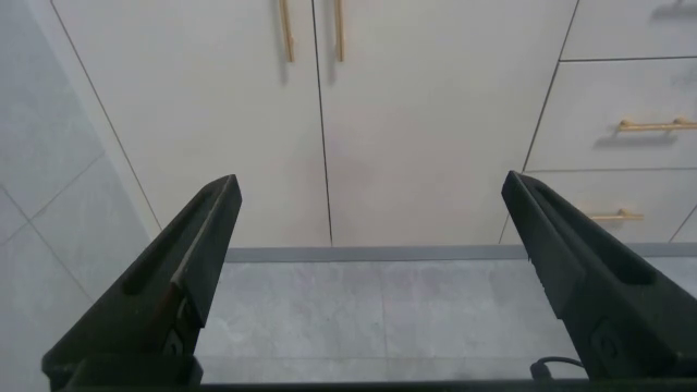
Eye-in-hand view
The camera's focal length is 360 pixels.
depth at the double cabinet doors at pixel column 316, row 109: 25.7 inches
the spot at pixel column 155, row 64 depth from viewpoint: 23.3 inches
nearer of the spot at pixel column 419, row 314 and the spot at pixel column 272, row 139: the spot at pixel column 272, row 139
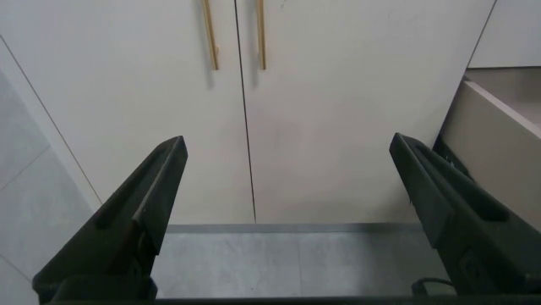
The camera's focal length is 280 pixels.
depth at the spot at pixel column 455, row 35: 18.1 inches
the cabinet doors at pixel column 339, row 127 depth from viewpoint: 22.7 inches
